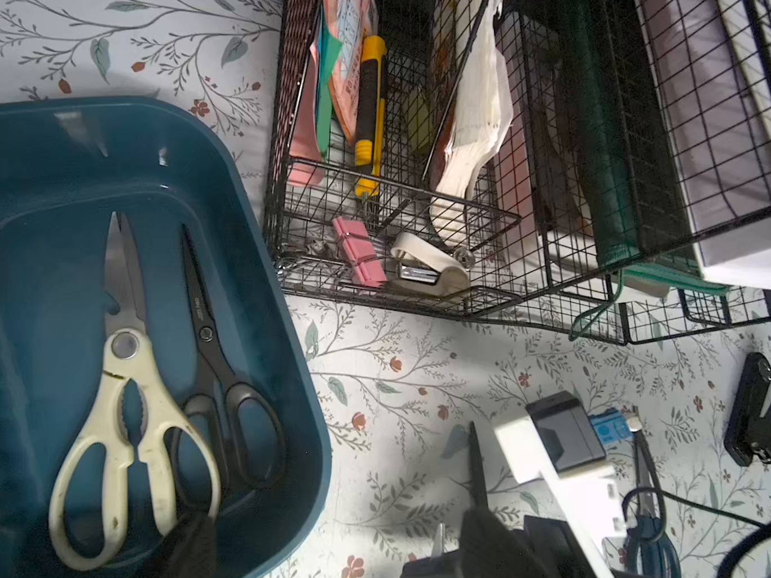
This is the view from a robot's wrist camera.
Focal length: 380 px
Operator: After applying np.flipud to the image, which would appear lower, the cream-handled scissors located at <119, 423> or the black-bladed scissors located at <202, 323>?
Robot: The black-bladed scissors
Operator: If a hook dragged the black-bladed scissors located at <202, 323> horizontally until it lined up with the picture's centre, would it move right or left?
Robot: Right
